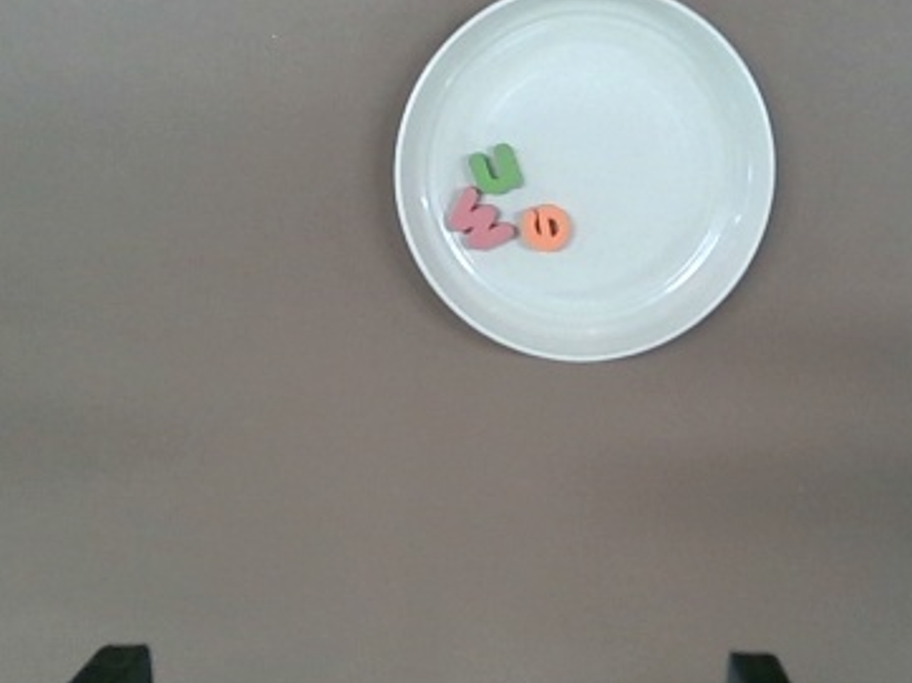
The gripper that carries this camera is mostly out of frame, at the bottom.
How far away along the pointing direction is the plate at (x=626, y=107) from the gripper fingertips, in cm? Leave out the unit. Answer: 37.3
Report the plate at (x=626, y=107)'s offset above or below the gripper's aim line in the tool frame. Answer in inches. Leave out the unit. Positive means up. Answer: +5.1
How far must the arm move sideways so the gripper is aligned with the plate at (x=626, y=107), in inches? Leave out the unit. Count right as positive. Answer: +2.9
